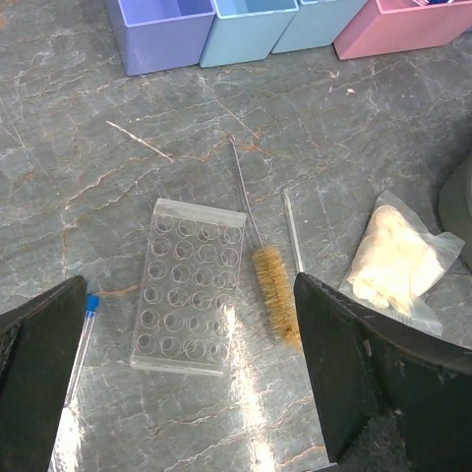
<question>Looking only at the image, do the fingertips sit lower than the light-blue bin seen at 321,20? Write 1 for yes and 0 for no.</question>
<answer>1</answer>
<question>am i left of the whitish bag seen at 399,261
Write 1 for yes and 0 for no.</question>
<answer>1</answer>
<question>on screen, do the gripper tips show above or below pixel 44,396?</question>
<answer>above</answer>
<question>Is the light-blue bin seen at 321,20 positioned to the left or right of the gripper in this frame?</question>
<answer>right</answer>
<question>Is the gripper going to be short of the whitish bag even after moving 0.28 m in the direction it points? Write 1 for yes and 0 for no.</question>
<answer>0</answer>
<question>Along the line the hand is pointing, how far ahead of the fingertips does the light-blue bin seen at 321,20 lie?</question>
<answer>approx. 0.298 m</answer>
